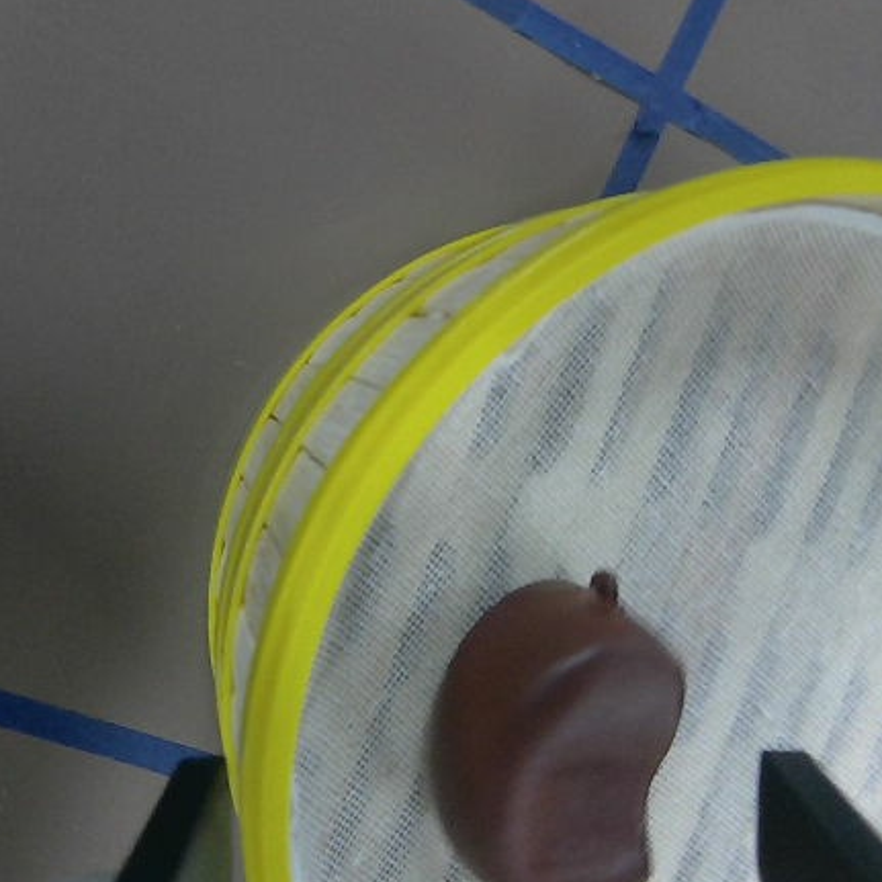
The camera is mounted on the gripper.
Question: Need to know: does aligning with the brown bun require a leftward move of the jaws? Reply YES or NO.
Answer: NO.

Question: How far into the scene is the brown bun, counting from the camera, in cm?
Answer: 16.7 centimeters.

